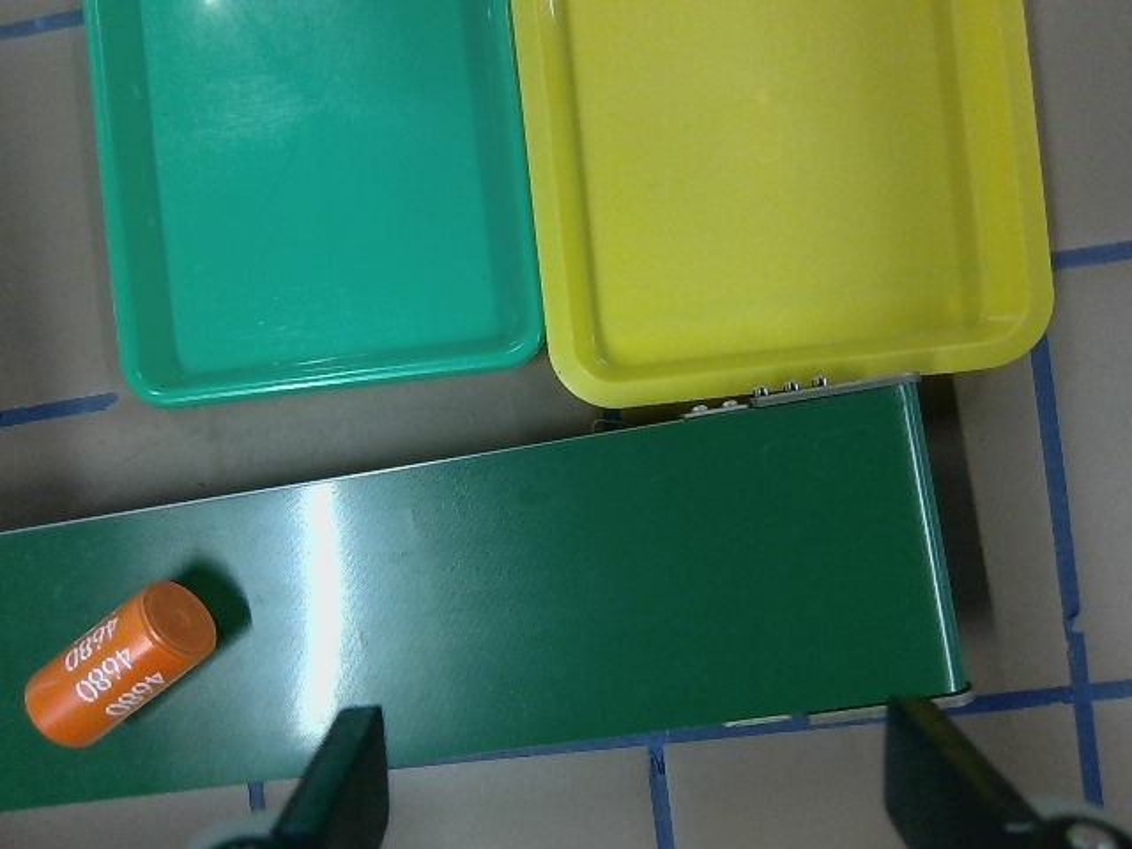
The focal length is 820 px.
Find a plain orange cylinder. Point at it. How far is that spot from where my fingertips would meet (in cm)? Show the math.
Where the fingertips would meet: pixel (630, 720), depth ≈ 16.0 cm
Plain orange cylinder: pixel (160, 635), depth ≈ 40.5 cm
Forward = object depth - fingertip depth = 40.5 - 16.0 = 24.5 cm
Right of the fingertips ≈ -21.4 cm
Down from the fingertips ≈ 4.7 cm
Total distance = sqrt(forward^2 + right^2 + down^2) = sqrt(24.5^2 + (-21.4)^2 + 4.7^2) = 32.9 cm
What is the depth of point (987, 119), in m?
0.439
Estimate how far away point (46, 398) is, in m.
0.510
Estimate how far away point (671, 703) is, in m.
0.405
